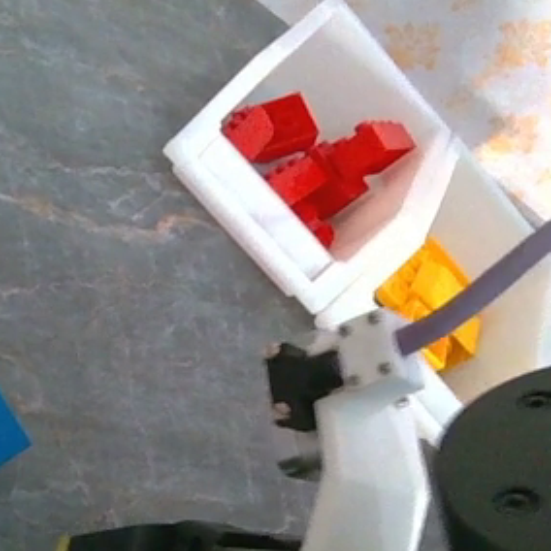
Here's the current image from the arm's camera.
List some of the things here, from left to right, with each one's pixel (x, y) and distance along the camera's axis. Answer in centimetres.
- red toy brick: [251, 130], 43.8 cm
- red toy brick: [290, 117], 48.1 cm
- red toy brick: [299, 179], 44.8 cm
- red toy brick: [307, 212], 45.4 cm
- red toy brick: [373, 146], 45.6 cm
- yellow toy brick: [429, 278], 46.4 cm

